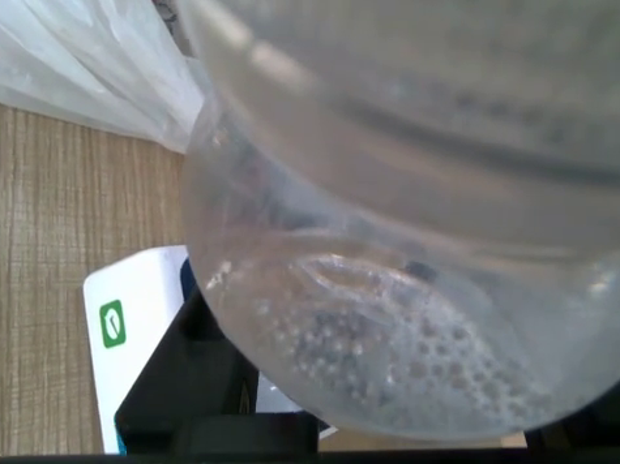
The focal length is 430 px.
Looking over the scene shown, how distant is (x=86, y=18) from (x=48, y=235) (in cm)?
9.2

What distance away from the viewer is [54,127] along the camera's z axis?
210 millimetres

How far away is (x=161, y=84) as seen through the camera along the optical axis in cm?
17.5

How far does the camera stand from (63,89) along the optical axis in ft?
0.649

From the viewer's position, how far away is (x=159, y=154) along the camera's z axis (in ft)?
0.811

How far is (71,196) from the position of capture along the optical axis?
0.206m

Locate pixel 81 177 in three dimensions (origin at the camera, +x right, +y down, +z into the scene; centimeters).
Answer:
(-11.0, -2.6, 21.2)

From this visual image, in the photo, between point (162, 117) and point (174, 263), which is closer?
point (174, 263)

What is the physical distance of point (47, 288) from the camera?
18.7 centimetres

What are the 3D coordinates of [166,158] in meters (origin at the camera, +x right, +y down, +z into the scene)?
(-0.082, -0.043, 0.249)

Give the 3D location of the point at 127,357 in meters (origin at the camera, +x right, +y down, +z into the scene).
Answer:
(-0.071, 0.049, 0.171)

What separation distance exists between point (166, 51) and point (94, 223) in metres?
0.090

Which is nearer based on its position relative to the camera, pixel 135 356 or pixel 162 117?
pixel 135 356

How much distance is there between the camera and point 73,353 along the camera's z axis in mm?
187

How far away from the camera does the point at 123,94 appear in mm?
198

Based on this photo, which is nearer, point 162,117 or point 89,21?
point 89,21

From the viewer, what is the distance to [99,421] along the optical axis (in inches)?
7.33

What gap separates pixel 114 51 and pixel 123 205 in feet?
0.259

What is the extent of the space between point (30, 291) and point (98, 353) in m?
0.038

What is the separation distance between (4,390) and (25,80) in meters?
0.128
